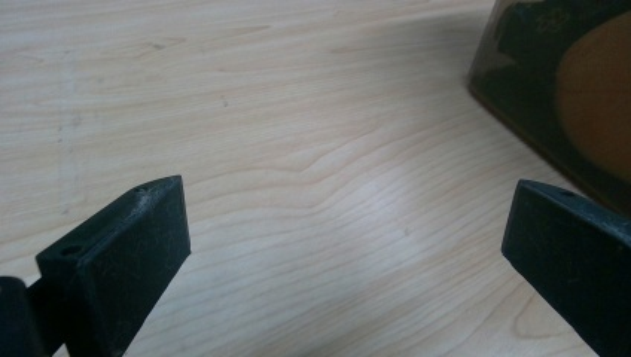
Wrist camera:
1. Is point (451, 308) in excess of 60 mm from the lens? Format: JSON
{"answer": true}
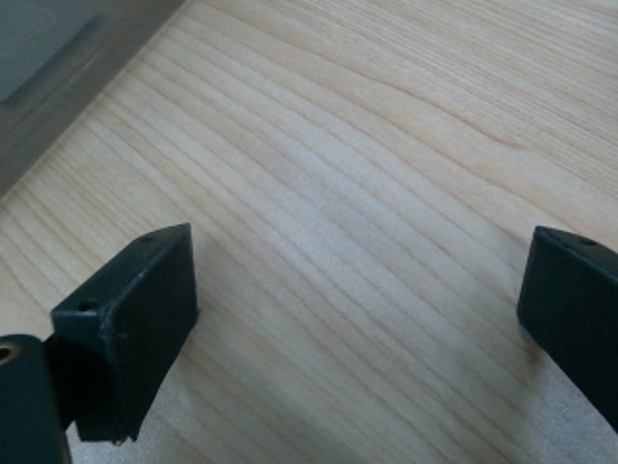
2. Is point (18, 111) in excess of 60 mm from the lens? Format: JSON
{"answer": true}
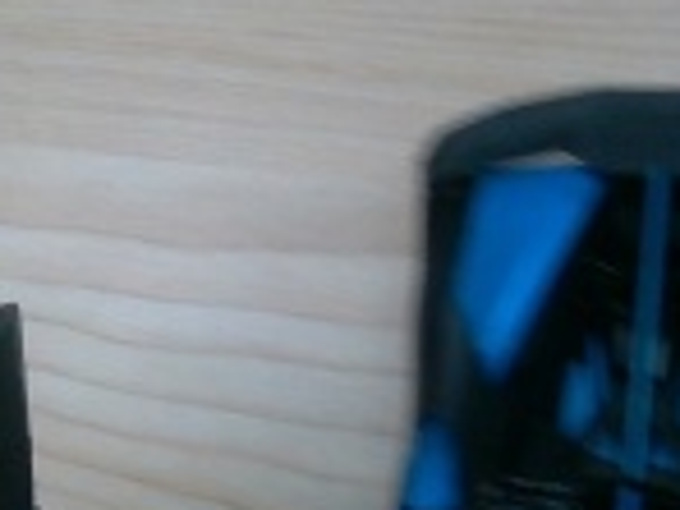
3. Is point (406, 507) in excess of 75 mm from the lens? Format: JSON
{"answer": true}
